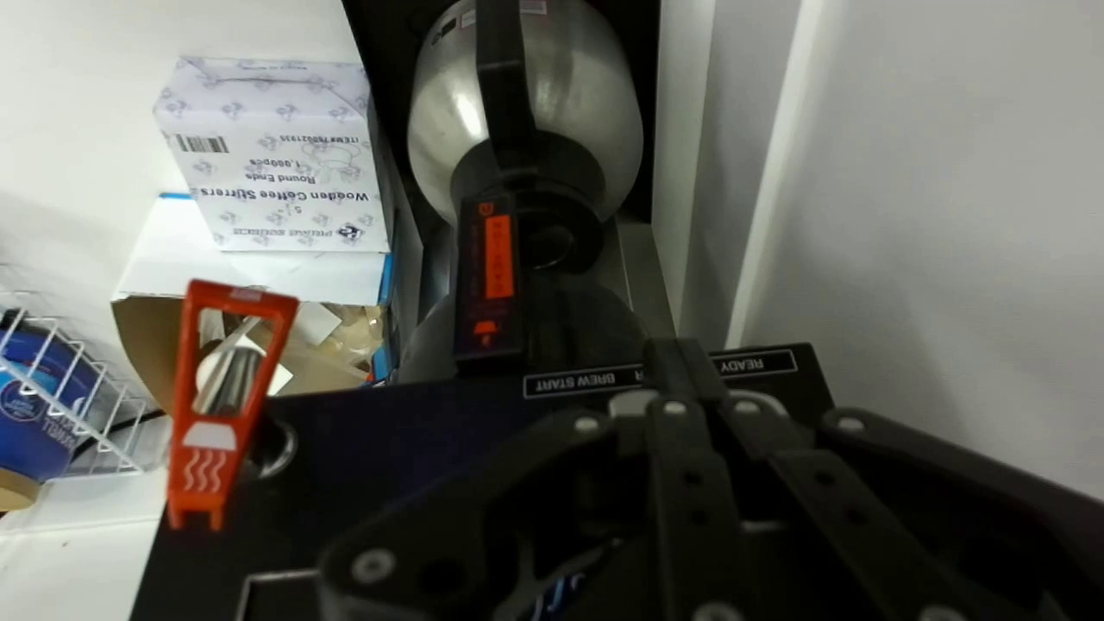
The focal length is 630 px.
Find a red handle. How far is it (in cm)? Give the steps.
Location: (209, 445)
Edge pixels: (169, 519), (246, 288)
Size in pixels = sqrt((246 - 169)^2 + (519 - 288)^2) = 243 px
True size: about 6.2 cm
Depth = focal length * true size / size in pixels = 630 * 6.2 / 243 = 16.1 cm
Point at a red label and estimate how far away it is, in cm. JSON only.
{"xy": [500, 261], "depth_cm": 23.6}
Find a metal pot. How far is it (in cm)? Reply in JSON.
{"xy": [576, 65], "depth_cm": 40.4}
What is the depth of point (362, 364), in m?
0.757
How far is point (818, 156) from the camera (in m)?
0.347
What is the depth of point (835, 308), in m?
0.354
